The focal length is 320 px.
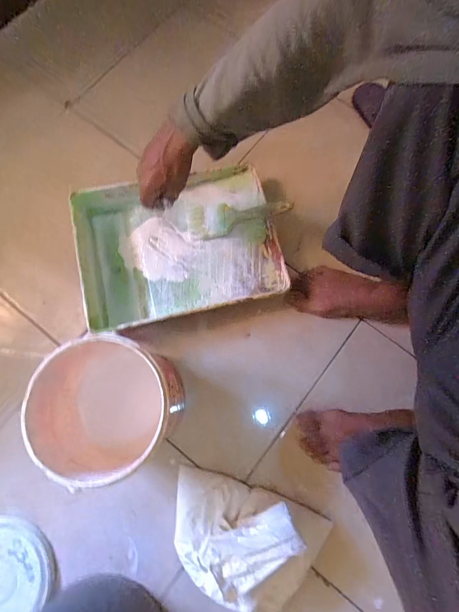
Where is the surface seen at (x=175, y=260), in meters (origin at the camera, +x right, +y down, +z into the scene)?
(-0.104, -0.088, 0.618)

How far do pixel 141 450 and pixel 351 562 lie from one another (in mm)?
392

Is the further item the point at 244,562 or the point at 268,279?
the point at 268,279

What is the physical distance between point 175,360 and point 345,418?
0.319 metres

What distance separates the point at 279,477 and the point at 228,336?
0.260 m

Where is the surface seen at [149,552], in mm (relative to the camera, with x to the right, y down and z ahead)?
(-134, 412, 534)

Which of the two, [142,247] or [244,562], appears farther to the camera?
[142,247]

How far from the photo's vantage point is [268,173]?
628 millimetres

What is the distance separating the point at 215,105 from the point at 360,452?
0.477 m

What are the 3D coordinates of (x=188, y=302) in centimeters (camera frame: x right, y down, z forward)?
(-7.6, -0.6, 59.1)

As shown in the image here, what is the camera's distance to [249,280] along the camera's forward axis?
0.594 meters

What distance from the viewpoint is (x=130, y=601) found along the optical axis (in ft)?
1.667

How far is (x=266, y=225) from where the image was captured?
608 mm

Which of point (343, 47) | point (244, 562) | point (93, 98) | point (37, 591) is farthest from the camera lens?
point (93, 98)

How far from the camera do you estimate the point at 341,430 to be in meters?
0.553

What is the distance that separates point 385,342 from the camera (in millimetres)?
591

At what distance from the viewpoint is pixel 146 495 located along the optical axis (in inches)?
21.69

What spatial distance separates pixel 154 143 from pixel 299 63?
19.5 centimetres

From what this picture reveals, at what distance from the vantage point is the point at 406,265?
17.17 inches

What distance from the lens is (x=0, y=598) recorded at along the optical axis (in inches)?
19.74

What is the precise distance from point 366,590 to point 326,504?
13.7cm

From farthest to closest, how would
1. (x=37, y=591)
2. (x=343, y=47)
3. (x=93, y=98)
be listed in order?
(x=93, y=98), (x=37, y=591), (x=343, y=47)
